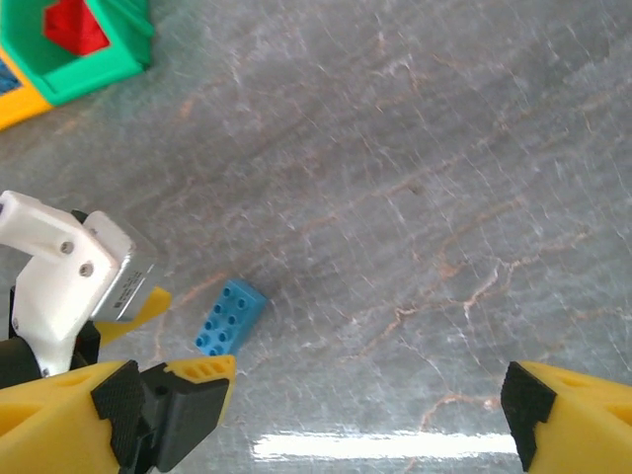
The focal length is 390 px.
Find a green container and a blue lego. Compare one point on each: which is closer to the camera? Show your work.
Green container: at (64, 76), depth ≈ 38.1 cm
Blue lego: at (238, 308), depth ≈ 30.6 cm
Compare the depths: 30.6 < 38.1
Closer: blue lego
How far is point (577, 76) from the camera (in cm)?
25.7
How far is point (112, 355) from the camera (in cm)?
37.7
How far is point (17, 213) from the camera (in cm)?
16.3
